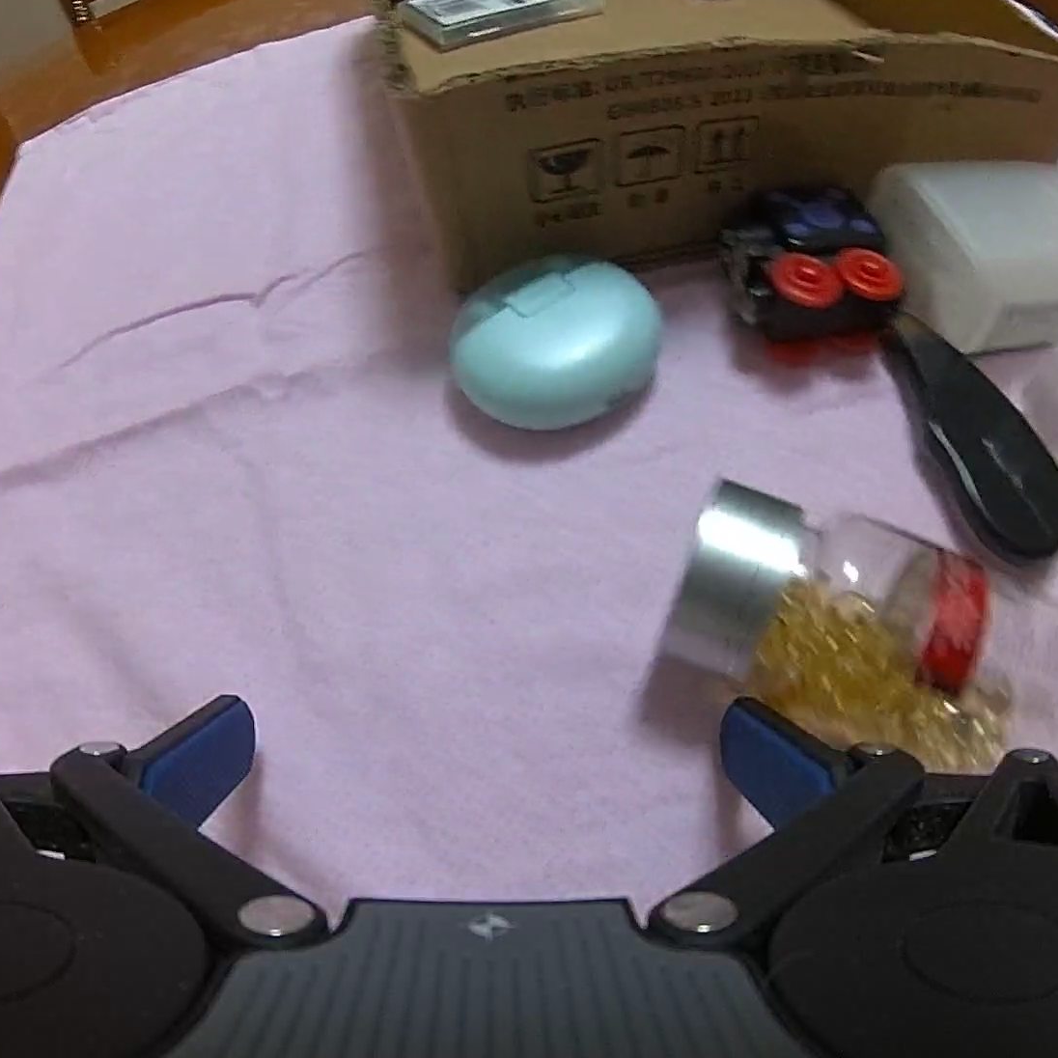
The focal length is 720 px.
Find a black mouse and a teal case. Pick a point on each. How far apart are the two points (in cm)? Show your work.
Black mouse: pixel (988, 453), depth ≈ 16.1 cm
Teal case: pixel (553, 344), depth ≈ 17.8 cm
Difference across the image ≈ 12.3 cm
Depth difference = 17.8 - 16.1 = 1.7 cm
Straight-line distance = √(difference across the image² + depth difference²) = √(12.3² + 1.7²) = 12.4 cm
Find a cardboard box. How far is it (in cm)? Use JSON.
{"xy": [736, 136], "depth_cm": 17.3}
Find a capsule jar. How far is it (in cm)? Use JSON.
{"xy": [822, 628], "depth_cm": 12.1}
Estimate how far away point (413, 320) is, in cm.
21.4
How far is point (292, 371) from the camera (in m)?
0.212
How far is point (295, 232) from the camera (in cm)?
24.2
